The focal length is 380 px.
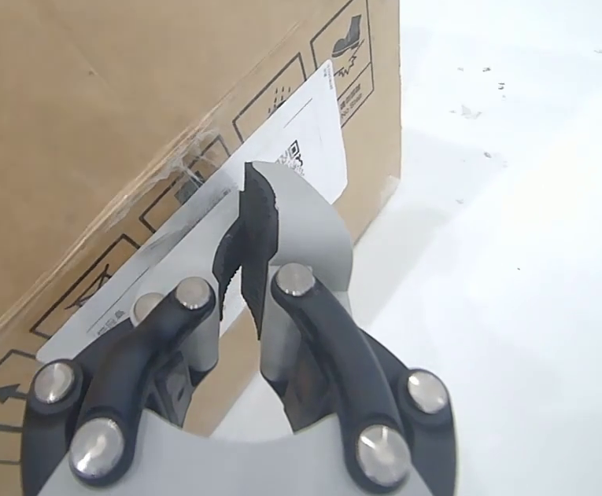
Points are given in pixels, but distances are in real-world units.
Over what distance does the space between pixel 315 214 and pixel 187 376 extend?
4.6 centimetres

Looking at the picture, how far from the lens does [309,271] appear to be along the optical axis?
8.5cm

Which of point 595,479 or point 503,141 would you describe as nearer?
point 595,479

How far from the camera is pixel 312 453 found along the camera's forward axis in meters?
0.064

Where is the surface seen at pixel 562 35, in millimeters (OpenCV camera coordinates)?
(201, -161, 288)

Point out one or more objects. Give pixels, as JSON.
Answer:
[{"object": "white label", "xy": [309, 138]}]

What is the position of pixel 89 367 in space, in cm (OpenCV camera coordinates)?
(-4.1, 2.3, 7.0)

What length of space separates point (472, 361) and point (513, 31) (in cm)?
26.3

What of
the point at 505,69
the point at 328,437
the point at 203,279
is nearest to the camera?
the point at 328,437

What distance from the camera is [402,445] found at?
2.52 inches

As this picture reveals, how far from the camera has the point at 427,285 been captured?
0.230 m

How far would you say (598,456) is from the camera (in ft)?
0.598

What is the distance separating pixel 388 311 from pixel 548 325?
79 mm

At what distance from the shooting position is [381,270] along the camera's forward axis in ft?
0.782

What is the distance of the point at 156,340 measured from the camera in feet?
0.236

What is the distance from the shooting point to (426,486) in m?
0.063

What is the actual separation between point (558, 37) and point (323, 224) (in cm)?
31.8

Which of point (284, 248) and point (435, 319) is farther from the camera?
point (435, 319)
